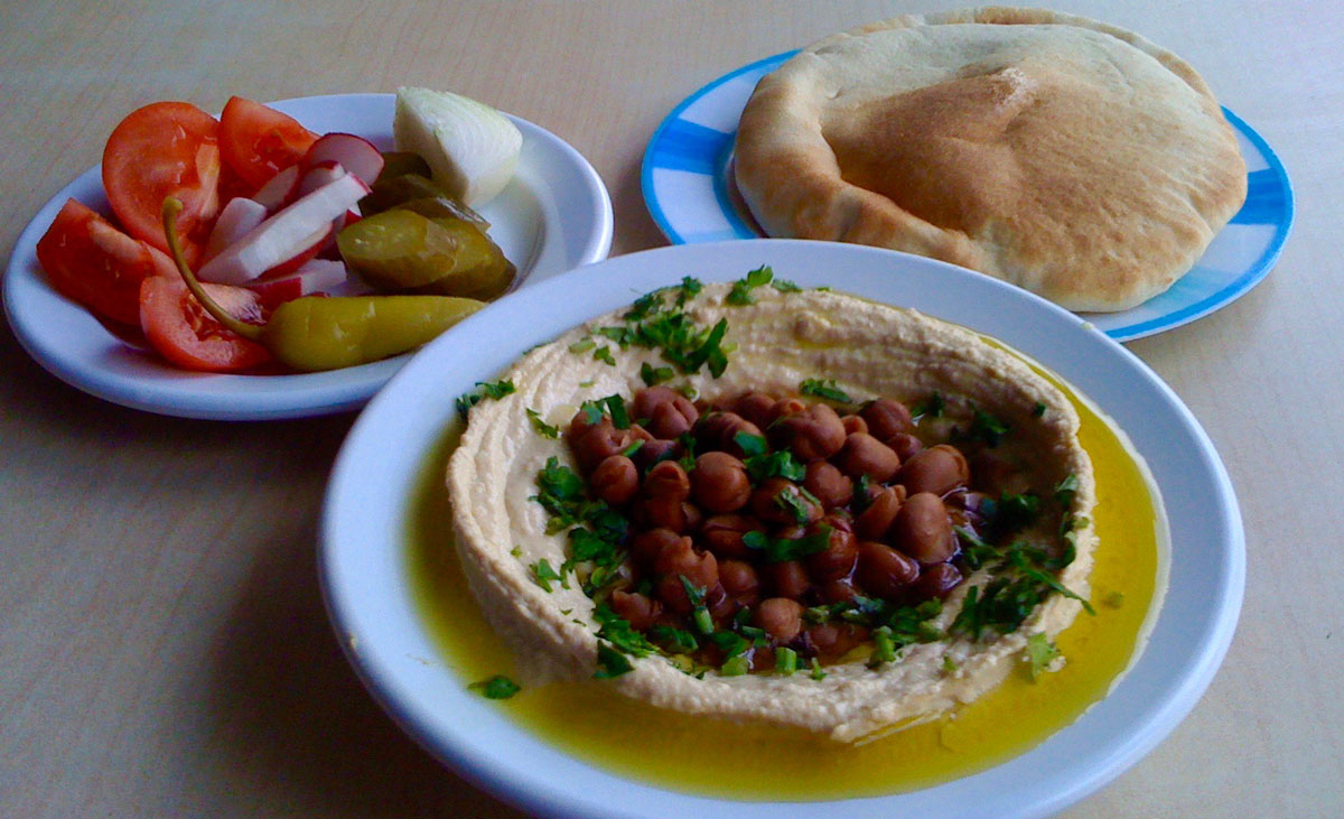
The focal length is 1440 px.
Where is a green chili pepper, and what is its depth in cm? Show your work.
Position in the image: (332, 320)
Edge pixels: (193, 294), (477, 309)
Span in the image = √((477 − 193)² + (309 − 294)²) = 284 px
Physical span ≈ 7.3 cm
Depth = focal length × physical span ÷ span in the image = 1440 × 7.3 ÷ 284 = 37.0 cm
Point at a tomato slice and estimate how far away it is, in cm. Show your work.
Position in the image: (164, 173)
Edge pixels: (159, 102), (167, 249)
Span in the image = √((167 − 159)² + (249 − 102)²) = 147 px
Physical span ≈ 4.2 cm
Depth = focal length × physical span ÷ span in the image = 1440 × 4.2 ÷ 147 = 41.1 cm
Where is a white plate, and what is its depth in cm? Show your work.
Position in the image: (718, 207)
Edge pixels: (647, 154), (1277, 256)
Span in the image = √((1277 − 647)² + (256 − 154)²) = 638 px
Physical span ≈ 19.0 cm
Depth = focal length × physical span ÷ span in the image = 1440 × 19.0 ÷ 638 = 42.9 cm
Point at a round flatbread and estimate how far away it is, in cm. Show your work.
Position in the image: (996, 149)
Edge pixels: (742, 121), (1242, 178)
Span in the image = √((1242 − 742)² + (178 − 121)²) = 503 px
Physical span ≈ 14.7 cm
Depth = focal length × physical span ÷ span in the image = 1440 × 14.7 ÷ 503 = 42.1 cm
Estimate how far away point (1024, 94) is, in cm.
43.6
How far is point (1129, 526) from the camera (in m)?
0.299
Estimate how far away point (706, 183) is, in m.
0.443
